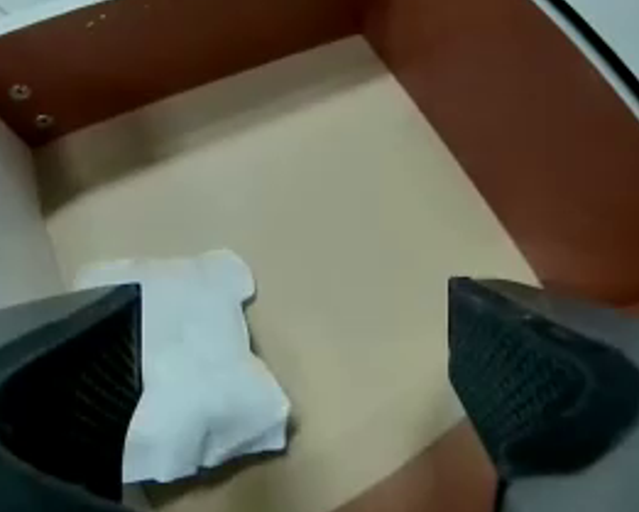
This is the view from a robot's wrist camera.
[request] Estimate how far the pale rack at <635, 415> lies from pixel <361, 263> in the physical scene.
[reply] The camera can't see the pale rack from here.
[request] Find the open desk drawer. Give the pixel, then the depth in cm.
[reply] <324, 145>, 24.5 cm
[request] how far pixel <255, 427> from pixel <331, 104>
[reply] around 20.7 cm
